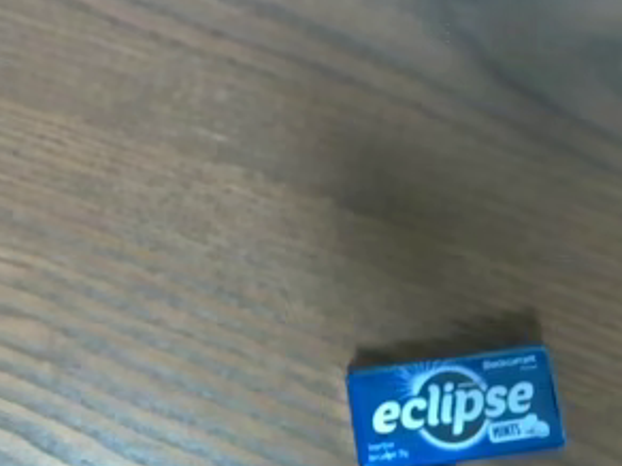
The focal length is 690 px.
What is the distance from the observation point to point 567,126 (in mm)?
315

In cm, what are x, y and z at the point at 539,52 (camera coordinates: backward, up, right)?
(-32.3, 8.4, 10.6)

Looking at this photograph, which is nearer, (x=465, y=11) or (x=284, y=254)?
(x=284, y=254)

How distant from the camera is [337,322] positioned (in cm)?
28.8

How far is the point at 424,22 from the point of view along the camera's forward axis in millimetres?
324

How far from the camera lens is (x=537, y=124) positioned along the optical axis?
12.38 inches

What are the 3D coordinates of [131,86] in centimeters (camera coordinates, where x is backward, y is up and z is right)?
(-30.8, 6.6, -8.1)

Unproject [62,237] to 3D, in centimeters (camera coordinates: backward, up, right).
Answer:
(-29.0, -0.2, -10.5)

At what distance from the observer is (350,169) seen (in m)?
0.305

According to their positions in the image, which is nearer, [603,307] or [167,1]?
[603,307]

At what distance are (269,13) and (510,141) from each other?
0.125 metres

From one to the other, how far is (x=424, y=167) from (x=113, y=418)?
0.168m

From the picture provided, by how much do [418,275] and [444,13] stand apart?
0.126 m

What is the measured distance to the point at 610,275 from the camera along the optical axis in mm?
299

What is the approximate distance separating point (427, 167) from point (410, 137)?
1.6cm

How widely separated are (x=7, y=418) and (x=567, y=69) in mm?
287

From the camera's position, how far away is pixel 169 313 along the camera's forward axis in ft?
0.935

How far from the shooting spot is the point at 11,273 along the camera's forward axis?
28.5cm

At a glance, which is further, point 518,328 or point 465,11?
point 465,11

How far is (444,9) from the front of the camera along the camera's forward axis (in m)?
0.326

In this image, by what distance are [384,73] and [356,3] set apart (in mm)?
38
